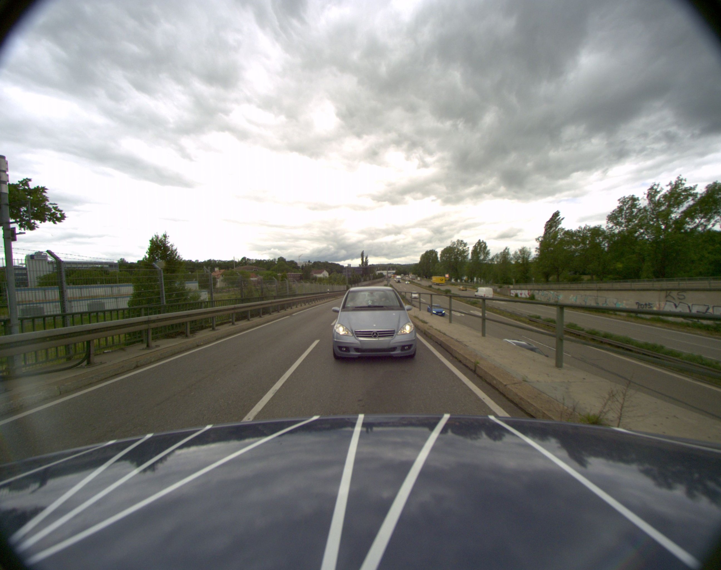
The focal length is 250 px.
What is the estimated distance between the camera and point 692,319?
1049 inches

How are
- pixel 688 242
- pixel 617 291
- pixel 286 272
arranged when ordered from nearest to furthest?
1. pixel 286 272
2. pixel 617 291
3. pixel 688 242

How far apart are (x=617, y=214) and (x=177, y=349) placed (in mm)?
68413

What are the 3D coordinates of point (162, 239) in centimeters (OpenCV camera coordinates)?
(-871, -210, 1103)

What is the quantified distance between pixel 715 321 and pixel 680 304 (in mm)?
3209

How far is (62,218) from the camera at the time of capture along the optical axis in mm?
6690

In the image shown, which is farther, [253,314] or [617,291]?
[617,291]

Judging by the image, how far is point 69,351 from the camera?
4.46m

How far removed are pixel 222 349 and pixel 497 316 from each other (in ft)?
120

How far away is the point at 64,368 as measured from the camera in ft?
17.2

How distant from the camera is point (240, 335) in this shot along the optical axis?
30.6 ft

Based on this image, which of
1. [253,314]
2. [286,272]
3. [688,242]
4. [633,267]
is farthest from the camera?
[633,267]

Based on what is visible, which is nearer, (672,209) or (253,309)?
(253,309)

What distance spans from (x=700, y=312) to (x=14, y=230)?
46.2 m

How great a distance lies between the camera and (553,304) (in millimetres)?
45090

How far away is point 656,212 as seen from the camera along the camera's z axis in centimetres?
4370

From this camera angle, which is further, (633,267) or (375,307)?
(633,267)

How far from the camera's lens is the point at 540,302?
158 feet

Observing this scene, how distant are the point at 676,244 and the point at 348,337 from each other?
194 ft

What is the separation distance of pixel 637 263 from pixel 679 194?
14.8m

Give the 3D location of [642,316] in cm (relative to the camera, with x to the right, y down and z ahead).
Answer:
(3475, 360, 3140)

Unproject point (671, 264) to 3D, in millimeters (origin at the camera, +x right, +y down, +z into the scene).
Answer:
(51471, -3850, 42053)

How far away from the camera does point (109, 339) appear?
5.16 meters
